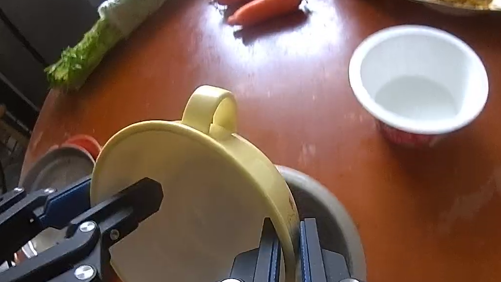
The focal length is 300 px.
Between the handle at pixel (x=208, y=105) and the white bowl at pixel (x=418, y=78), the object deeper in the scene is the white bowl.
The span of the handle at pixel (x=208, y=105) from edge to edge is 2.1 centimeters.
